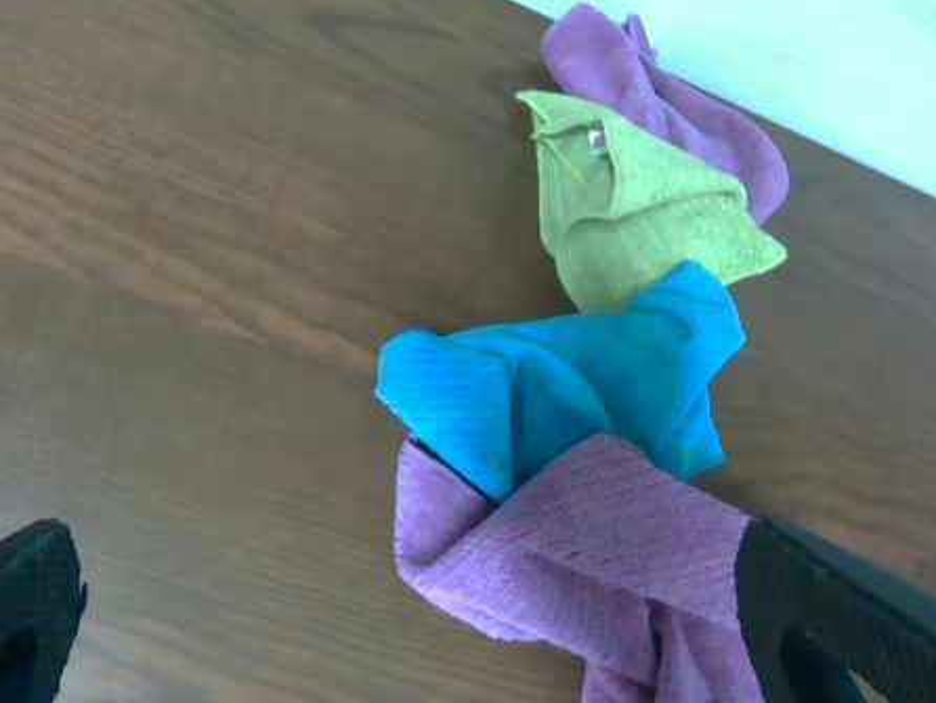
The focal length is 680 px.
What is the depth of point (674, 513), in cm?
34.7
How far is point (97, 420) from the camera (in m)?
0.354
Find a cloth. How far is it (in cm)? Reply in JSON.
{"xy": [597, 51], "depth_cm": 50.3}
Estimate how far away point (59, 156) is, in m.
0.398
